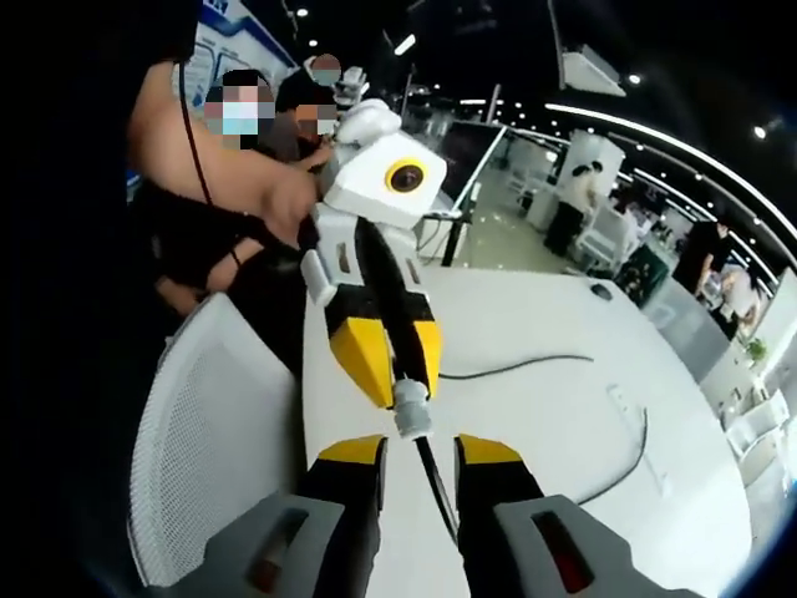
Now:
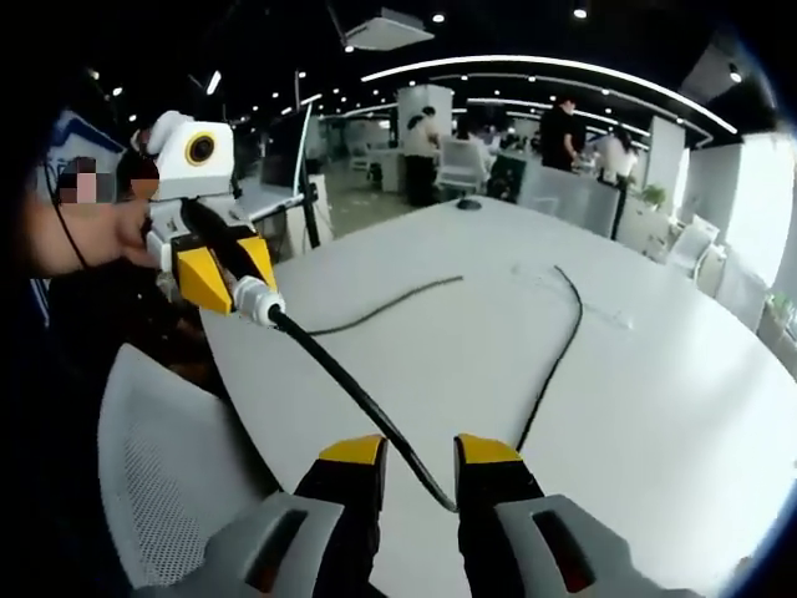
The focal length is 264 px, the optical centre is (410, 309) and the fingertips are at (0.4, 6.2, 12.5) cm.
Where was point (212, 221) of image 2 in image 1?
[391, 276]
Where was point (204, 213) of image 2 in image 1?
[383, 258]
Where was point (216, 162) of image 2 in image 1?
[415, 198]
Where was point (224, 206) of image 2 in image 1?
[404, 250]
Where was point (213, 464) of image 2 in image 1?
[257, 435]
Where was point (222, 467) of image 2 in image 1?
[263, 441]
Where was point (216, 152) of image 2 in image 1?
[420, 188]
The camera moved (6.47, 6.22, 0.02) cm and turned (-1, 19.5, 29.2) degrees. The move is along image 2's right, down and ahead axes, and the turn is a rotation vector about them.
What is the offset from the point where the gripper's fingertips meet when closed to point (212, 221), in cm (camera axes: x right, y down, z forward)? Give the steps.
In image 1: (391, 276)
Lens distortion: too large to triangulate
Depth ≈ 13.6 cm
Right of the camera ≈ -13.6 cm
Down from the camera ≈ -6.1 cm
Offset = (right, down, depth) - fingertips = (-13.6, -6.1, 13.6) - (0.4, 6.2, 12.5) = (-14.0, -12.3, 1.1) cm
Would the fingertips close on that exact spot? no
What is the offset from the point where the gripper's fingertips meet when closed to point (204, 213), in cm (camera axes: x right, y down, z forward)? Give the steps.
In image 1: (383, 258)
Lens distortion: too large to triangulate
Depth ≈ 13.7 cm
Right of the camera ≈ -14.8 cm
Down from the camera ≈ -6.9 cm
Offset = (right, down, depth) - fingertips = (-14.8, -6.9, 13.7) - (0.4, 6.2, 12.5) = (-15.2, -13.1, 1.2) cm
Would the fingertips close on that exact spot? no
